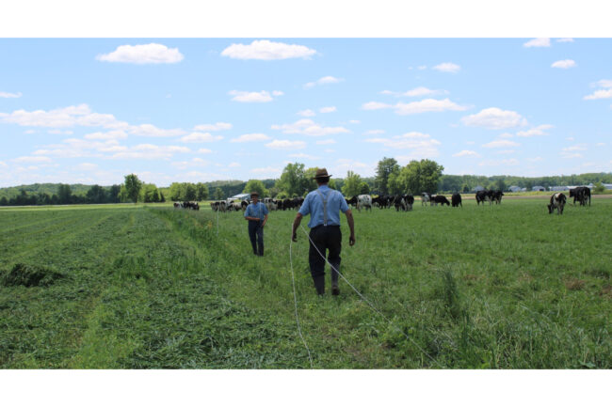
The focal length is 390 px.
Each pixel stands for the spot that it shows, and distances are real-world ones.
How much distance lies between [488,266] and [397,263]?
7.32 feet

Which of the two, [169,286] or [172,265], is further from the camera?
[172,265]

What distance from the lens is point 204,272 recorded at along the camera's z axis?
975 cm

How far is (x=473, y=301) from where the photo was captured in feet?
21.5

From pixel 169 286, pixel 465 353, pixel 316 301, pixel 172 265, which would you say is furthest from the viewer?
pixel 172 265

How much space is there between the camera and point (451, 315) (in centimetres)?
584

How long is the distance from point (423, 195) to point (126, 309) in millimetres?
56648

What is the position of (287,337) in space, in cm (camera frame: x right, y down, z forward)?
(-25, 180, 527)

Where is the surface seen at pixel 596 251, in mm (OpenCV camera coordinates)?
(8546, 1413, 11562)

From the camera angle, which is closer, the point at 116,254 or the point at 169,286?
the point at 169,286

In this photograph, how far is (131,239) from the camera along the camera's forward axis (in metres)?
18.4

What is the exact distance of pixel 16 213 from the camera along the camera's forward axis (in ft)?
207

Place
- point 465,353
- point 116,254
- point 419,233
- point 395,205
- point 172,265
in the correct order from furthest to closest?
point 395,205 → point 419,233 → point 116,254 → point 172,265 → point 465,353

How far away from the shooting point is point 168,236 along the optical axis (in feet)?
64.1

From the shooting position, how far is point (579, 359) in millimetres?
3986

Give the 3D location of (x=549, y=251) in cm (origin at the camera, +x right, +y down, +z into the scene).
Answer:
(728, 144, 1176)

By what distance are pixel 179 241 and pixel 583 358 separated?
1591cm

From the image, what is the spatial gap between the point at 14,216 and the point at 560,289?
63.0m

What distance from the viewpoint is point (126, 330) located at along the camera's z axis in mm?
5637

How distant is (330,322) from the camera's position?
5.91m

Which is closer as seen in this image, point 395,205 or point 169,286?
point 169,286

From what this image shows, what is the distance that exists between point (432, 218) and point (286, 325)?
22.5 meters

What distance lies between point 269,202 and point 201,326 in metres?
46.9
